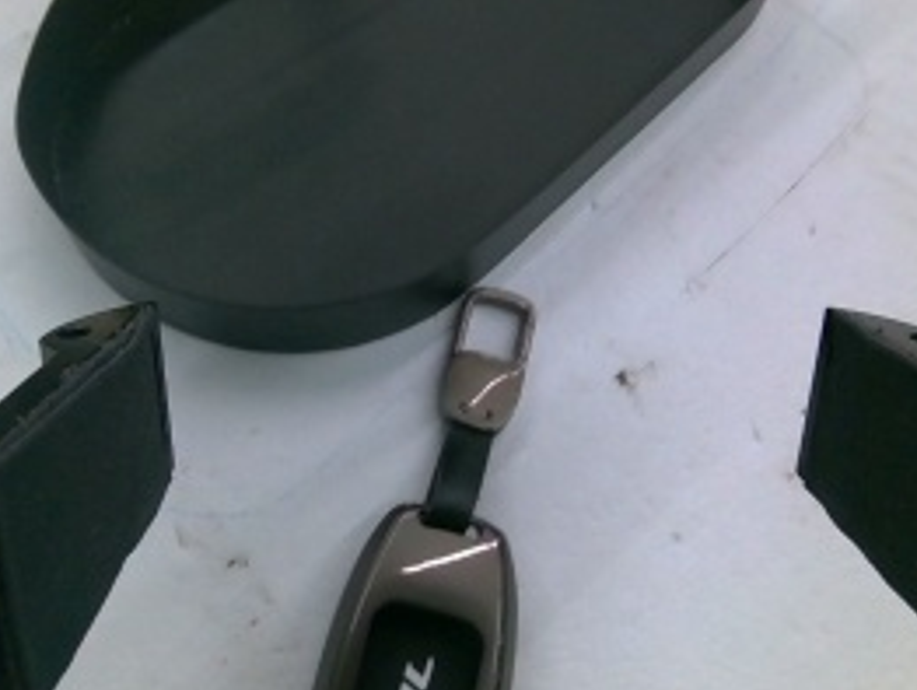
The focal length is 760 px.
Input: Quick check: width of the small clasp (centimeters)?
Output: 2.0 cm
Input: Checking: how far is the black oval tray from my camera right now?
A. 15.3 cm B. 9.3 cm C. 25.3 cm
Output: C
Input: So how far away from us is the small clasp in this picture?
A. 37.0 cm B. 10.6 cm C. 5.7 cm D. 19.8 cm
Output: D
